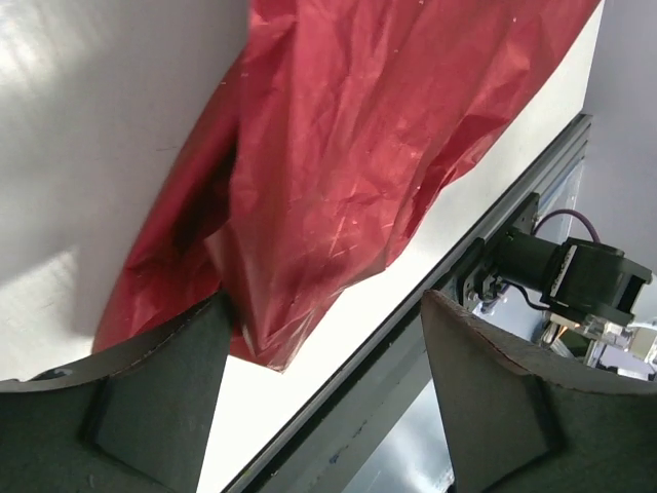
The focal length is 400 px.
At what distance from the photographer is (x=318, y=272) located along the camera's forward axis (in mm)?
141

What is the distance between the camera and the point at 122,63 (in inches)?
5.65

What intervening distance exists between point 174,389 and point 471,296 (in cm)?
43.0

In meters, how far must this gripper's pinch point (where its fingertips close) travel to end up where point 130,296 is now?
0.079

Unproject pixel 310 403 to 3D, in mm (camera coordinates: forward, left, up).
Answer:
(326, 17, -122)

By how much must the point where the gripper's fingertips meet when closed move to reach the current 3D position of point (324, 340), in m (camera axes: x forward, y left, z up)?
(0.152, 0.003, -0.048)

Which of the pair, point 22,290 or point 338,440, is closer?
point 22,290

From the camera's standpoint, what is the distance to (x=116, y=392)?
2.76 inches

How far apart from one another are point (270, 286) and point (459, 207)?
0.308 metres

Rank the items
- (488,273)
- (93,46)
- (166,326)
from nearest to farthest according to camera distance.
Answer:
(166,326), (93,46), (488,273)

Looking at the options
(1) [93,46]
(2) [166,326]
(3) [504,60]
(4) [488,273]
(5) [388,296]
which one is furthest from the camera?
(4) [488,273]

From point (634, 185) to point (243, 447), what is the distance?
717 mm

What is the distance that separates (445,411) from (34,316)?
0.504 ft

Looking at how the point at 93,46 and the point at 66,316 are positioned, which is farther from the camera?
the point at 66,316

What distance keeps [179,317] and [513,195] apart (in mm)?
480

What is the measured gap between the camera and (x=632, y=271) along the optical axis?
40.6cm

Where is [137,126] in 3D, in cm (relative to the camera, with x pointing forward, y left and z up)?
(15.5, 7.5, 4.9)

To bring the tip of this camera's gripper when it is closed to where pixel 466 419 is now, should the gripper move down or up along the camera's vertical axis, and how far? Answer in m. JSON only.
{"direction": "down", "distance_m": 0.026}

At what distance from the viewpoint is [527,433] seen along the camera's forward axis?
0.071 metres

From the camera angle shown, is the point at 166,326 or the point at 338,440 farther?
the point at 338,440

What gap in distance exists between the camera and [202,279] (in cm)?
18.0

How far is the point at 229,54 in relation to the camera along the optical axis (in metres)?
0.171

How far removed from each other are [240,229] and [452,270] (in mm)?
348

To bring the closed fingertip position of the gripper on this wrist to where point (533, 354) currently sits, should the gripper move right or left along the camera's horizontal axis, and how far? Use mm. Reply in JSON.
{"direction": "right", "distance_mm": 46}

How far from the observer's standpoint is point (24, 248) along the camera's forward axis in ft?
0.468

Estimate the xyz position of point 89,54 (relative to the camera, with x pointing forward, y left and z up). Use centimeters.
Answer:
(13.6, 8.2, 6.7)

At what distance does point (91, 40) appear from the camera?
135 mm
